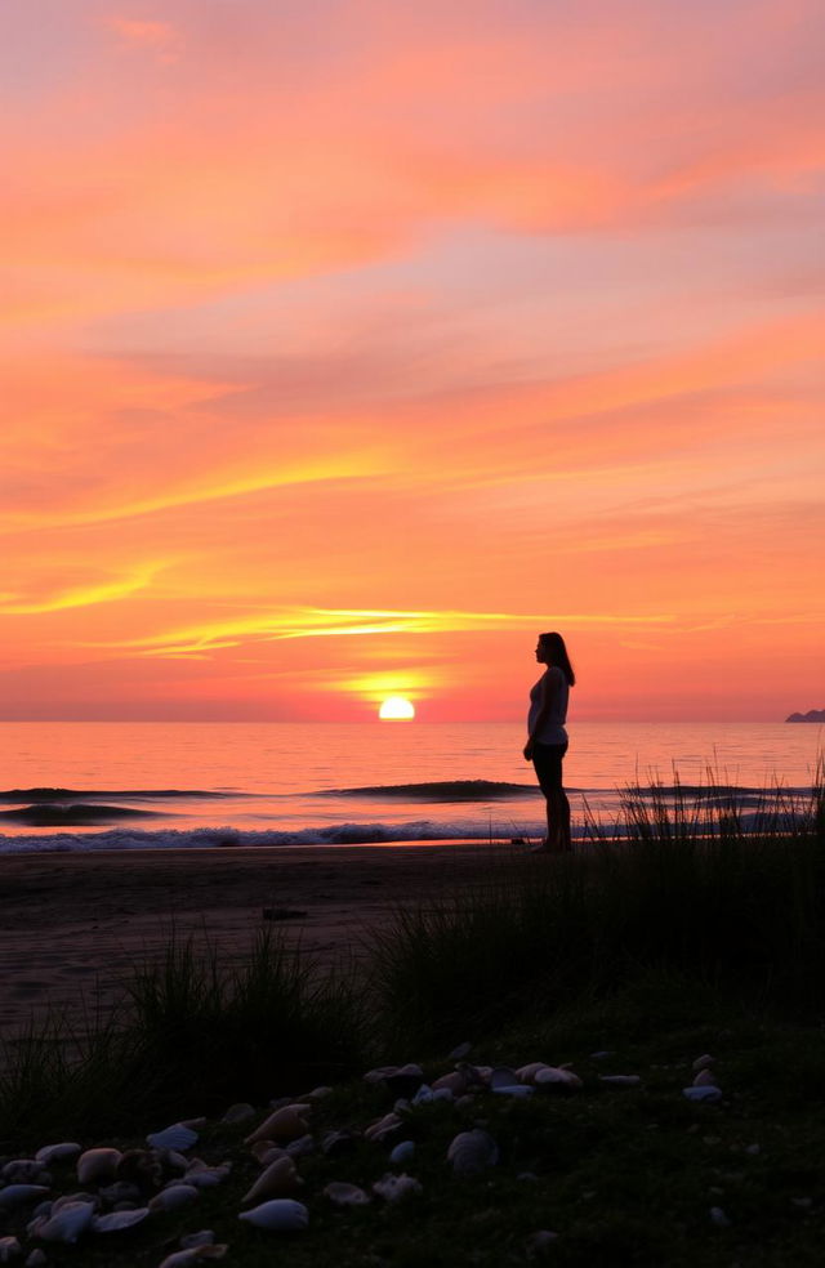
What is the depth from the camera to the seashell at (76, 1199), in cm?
328.3
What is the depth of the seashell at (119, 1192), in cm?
336.5
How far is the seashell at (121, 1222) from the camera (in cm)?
312.1
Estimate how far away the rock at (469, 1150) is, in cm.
326.8
